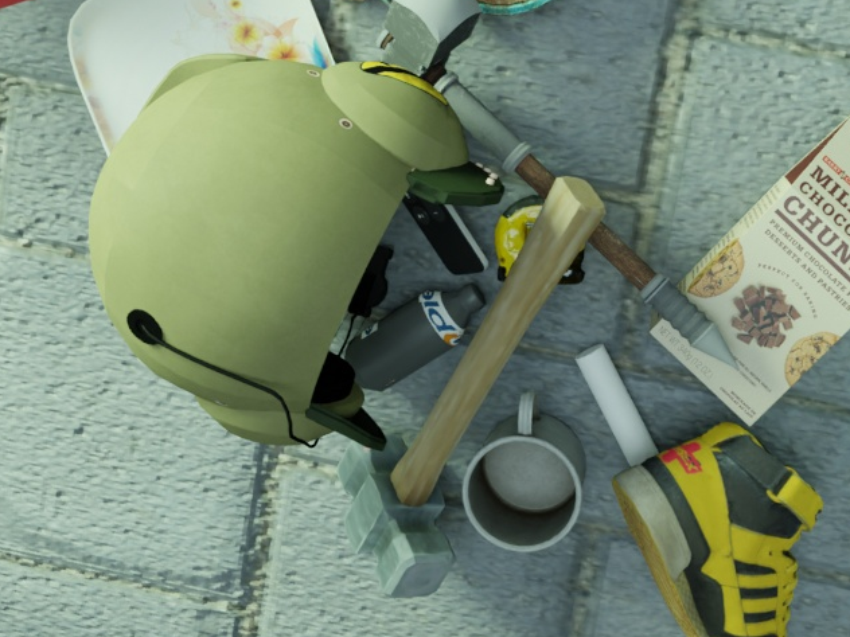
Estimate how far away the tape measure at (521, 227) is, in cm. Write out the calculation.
Opposite edges: (494, 249), (584, 249)
Real size parallel to the image plane ≈ 6.5 cm
Size in pixels = 584 − 494 = 90 px
Focal length ≈ 1230 px
Depth = focal length × real size / size in pixels = 1230 × 6.5 / 90 = 88.8 cm
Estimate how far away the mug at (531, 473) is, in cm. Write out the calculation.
Opposite edges: (573, 429), (483, 538)
Real size parallel to the image plane ≈ 10.2 cm
Size in pixels = √((573 − 483)² + (538 − 429)²) = 141 px
Depth = focal length × real size / size in pixels = 1230 × 10.2 / 141 = 89.0 cm
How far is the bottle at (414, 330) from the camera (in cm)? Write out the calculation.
Opposite edges: (355, 373), (483, 293)
Real size parallel to the image plane ≈ 11.0 cm
Size in pixels = √((483 − 355)² + (373 − 293)²) = 151 px
Depth = focal length × real size / size in pixels = 1230 × 11.0 / 151 = 89.6 cm
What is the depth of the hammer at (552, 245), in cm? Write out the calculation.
Opposite edges: (568, 178), (387, 594)
Real size parallel to the image plane ≈ 30.4 cm
Size in pixels = √((568 − 387)² + (594 − 178)²) = 454 px
Depth = focal length × real size / size in pixels = 1230 × 30.4 / 454 = 82.4 cm
